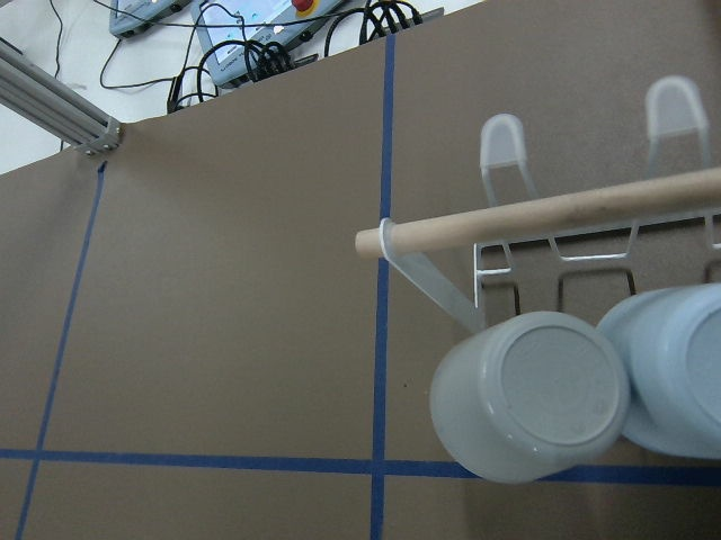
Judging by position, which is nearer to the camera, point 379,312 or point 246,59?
point 379,312

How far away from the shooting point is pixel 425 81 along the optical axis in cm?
47.3

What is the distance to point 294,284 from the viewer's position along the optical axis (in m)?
0.463

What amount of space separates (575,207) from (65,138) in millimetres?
652

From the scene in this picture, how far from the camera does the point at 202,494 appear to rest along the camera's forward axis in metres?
0.433

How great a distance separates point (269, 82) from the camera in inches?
22.49

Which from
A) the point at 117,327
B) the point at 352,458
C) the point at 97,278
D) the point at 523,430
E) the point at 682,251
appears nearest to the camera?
the point at 523,430

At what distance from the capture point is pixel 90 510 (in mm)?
483

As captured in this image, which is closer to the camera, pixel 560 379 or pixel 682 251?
pixel 560 379

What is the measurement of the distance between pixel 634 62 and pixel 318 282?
11.82 inches

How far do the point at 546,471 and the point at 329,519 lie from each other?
0.220 m

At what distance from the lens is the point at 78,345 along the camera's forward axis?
1.873 ft

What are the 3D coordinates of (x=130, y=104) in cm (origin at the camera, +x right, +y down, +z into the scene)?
(-39.8, -28.3, 89.5)

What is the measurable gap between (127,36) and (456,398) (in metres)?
1.004

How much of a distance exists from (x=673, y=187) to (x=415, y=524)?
27.1 centimetres

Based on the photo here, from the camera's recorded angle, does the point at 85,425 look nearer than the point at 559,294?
No

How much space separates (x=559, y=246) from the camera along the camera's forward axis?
0.362m

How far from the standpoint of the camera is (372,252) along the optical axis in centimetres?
22.7

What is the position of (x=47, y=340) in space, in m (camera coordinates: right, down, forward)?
(-0.362, 0.083, 0.599)

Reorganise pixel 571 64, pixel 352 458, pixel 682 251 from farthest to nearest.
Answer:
pixel 571 64, pixel 352 458, pixel 682 251

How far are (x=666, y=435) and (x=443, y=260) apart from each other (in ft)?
0.750

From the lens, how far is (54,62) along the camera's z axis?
1.086 metres

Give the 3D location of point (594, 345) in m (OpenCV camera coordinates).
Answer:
(0.087, 0.029, 0.195)
